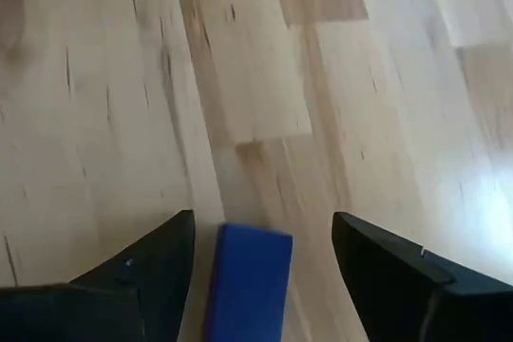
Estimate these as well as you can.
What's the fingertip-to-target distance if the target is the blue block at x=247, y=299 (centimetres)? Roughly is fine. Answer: 3
